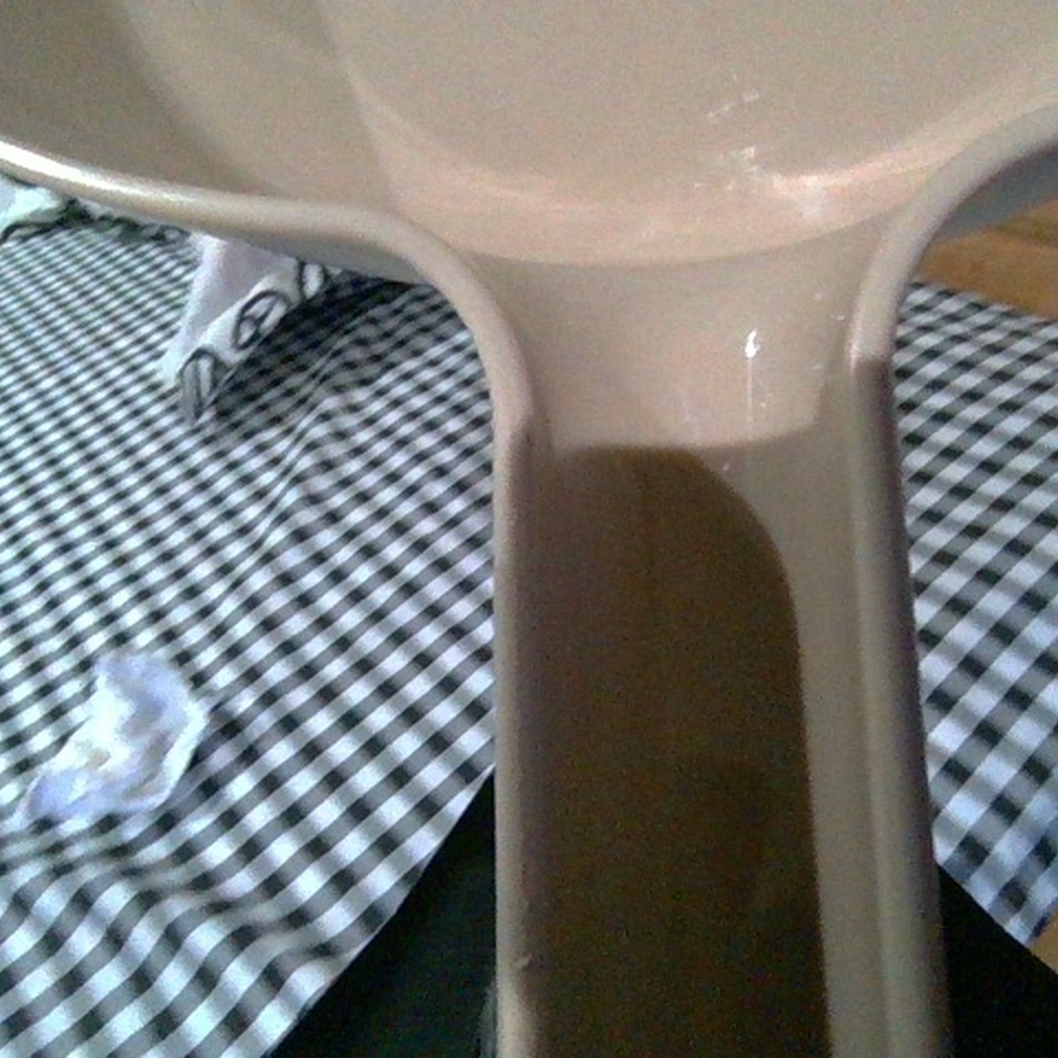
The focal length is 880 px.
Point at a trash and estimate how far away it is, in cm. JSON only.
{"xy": [113, 739], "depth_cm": 41.5}
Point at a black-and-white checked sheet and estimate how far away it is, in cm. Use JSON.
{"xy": [318, 554], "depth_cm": 48.7}
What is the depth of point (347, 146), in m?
0.157
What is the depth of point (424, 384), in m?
0.577
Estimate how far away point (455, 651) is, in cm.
42.6
